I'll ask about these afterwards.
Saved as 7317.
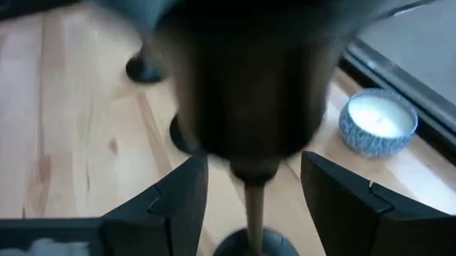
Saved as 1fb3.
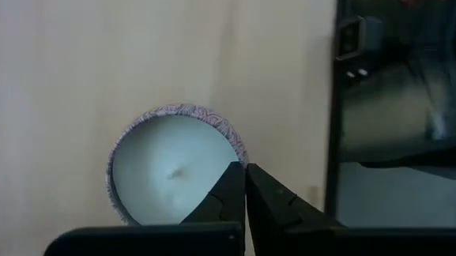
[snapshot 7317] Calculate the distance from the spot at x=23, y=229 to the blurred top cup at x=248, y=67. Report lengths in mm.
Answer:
It comes to 48 mm.
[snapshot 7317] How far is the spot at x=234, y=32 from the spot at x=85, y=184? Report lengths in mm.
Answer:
Best guess: 244 mm.
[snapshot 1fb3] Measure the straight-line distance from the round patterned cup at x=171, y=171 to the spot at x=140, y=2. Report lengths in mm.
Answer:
Somewhere around 255 mm.
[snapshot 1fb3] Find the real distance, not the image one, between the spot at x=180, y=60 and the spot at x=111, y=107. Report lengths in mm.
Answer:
Looks like 97 mm.
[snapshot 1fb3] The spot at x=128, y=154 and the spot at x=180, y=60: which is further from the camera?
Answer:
The spot at x=180, y=60 is further away.
